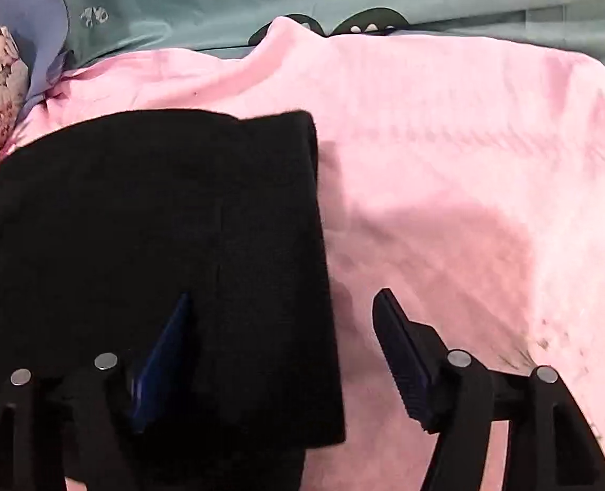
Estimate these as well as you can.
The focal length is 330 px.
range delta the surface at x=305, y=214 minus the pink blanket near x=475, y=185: -2.5 cm
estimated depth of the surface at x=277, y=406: 10.3 cm
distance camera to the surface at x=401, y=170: 16.5 cm
